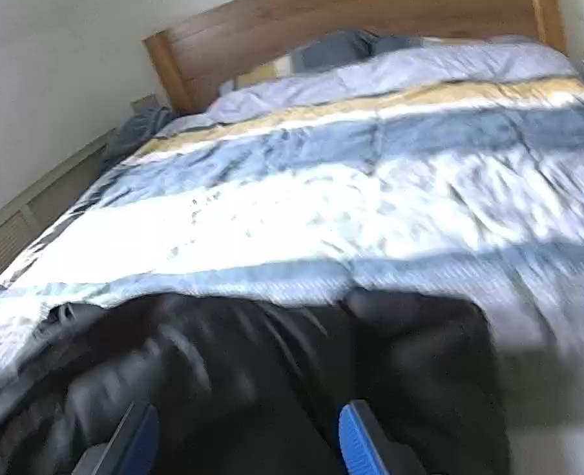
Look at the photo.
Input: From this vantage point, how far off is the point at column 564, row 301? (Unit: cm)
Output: ~33.1 cm
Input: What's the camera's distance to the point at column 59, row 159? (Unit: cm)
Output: ~167.6 cm
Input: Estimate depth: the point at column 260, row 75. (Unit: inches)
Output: ~62.8 in
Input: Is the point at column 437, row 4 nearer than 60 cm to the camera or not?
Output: No
